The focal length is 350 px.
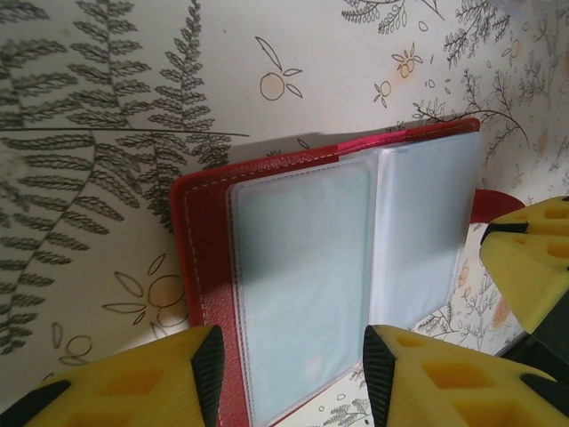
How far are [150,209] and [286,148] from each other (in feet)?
0.150

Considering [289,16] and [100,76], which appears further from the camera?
[289,16]

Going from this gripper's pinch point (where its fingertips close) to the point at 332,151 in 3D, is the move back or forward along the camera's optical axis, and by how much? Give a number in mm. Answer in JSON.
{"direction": "forward", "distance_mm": 20}

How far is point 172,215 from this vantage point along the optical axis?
0.089 metres

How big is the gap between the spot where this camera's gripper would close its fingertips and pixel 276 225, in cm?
3.3

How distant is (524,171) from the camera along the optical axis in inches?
9.39

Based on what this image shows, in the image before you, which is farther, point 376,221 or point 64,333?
point 376,221

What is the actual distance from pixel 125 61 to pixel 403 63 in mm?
102

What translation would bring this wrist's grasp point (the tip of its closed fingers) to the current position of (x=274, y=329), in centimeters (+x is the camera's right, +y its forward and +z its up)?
(-0.6, 2.3, -0.5)

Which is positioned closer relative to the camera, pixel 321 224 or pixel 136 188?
pixel 136 188

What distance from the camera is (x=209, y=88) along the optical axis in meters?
0.091

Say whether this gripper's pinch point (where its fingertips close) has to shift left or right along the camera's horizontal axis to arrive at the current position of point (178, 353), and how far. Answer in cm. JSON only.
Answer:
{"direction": "left", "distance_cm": 2.5}

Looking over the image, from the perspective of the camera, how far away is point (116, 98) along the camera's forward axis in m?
0.078

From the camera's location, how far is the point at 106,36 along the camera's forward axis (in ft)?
0.243

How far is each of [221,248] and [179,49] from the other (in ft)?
0.170

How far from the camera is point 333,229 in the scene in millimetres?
121

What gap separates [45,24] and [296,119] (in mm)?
66

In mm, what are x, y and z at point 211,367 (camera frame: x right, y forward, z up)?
(-18, 81, -36)

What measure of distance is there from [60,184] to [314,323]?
9.3 centimetres

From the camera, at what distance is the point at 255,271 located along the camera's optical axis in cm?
10.6

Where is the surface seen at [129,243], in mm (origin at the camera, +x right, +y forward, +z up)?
(-41, 89, -8)

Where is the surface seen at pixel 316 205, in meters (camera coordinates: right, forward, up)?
(0.010, 0.113, 0.003)

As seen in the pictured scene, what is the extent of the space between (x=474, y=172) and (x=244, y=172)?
13.2 cm

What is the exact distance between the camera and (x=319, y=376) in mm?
139

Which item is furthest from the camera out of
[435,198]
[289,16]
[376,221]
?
[435,198]

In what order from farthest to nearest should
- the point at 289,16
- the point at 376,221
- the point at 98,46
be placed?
the point at 376,221 → the point at 289,16 → the point at 98,46

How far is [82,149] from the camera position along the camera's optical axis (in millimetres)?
77
